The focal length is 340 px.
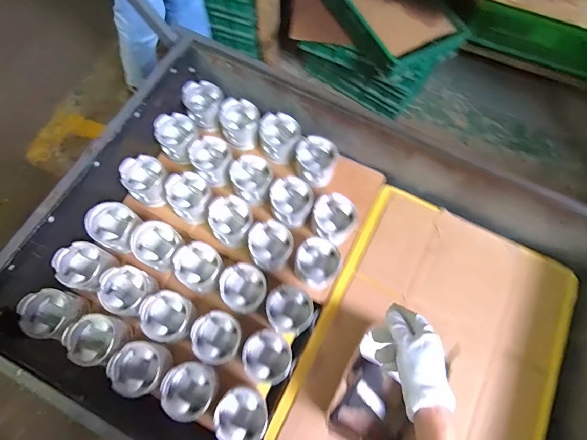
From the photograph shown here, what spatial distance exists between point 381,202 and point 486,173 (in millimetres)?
229

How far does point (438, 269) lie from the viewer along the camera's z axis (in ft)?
2.608

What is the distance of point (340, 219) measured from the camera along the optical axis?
75.4cm

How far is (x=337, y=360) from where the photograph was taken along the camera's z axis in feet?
2.335

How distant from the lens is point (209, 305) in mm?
730

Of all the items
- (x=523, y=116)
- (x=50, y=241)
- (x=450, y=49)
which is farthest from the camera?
(x=523, y=116)

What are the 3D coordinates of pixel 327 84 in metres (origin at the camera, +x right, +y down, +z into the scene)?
(0.148, -0.584, 1.480)

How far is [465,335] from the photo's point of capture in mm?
746

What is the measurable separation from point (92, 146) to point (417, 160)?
0.669 meters

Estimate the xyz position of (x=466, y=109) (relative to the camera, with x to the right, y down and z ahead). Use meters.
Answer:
(0.773, -0.491, 1.534)

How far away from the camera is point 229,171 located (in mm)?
757

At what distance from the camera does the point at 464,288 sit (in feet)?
2.575

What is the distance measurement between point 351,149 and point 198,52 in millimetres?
420

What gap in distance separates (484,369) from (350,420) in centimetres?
30.1

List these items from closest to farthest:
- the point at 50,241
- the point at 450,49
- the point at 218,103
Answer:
the point at 50,241 < the point at 218,103 < the point at 450,49

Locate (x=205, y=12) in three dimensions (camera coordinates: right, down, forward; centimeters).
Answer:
(-30.5, -72.4, 120.0)

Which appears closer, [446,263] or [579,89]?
[446,263]

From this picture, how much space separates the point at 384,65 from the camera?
1148 mm

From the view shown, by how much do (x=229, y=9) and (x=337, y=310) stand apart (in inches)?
44.99

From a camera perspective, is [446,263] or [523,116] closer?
[446,263]

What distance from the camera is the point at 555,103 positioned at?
1429 mm

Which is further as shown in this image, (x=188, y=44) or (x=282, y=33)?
(x=282, y=33)

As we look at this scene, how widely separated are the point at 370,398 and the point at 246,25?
1307mm
